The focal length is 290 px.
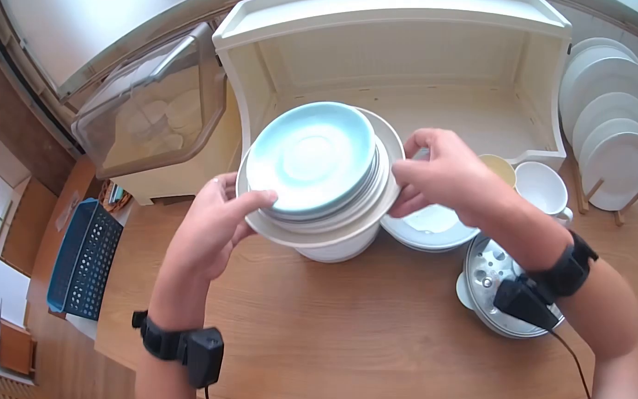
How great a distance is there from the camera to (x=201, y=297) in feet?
0.806

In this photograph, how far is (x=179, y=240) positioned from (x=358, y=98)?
20.39 inches

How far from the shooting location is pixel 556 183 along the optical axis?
34.6 centimetres

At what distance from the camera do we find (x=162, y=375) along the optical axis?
206mm

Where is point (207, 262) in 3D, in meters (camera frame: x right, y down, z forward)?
(-0.099, 0.054, 0.234)

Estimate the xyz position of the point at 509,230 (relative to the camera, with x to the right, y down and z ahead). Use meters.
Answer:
(0.146, 0.021, 0.184)

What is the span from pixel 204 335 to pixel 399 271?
281mm

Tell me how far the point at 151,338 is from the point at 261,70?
0.520 m

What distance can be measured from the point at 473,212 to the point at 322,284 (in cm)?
26.5

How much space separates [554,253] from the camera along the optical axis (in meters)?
0.165

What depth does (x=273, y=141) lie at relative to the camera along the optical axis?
12.28 inches

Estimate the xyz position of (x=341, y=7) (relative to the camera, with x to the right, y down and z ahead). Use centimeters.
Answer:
(2.5, -27.6, 34.1)

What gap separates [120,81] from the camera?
375mm

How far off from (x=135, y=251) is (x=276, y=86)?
47.5cm

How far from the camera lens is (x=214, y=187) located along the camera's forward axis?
0.275 meters

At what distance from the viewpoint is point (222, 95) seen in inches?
18.11

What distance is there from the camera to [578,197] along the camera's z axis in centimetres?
36.8

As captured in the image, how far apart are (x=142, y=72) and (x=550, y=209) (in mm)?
692
